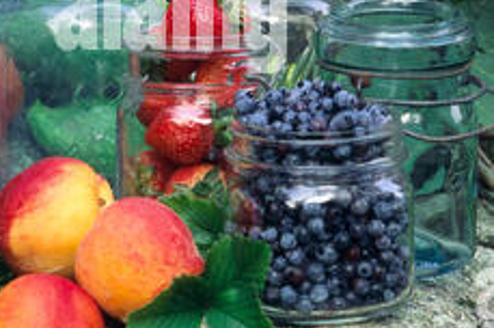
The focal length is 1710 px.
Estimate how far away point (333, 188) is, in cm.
89.4
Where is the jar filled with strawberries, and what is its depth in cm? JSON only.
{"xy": [182, 96], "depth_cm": 97.6}
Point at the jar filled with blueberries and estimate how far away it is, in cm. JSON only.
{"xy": [322, 201], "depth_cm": 88.9}
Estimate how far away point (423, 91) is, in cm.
98.3
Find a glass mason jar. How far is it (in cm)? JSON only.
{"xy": [59, 37], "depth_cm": 105.4}
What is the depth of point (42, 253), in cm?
94.1
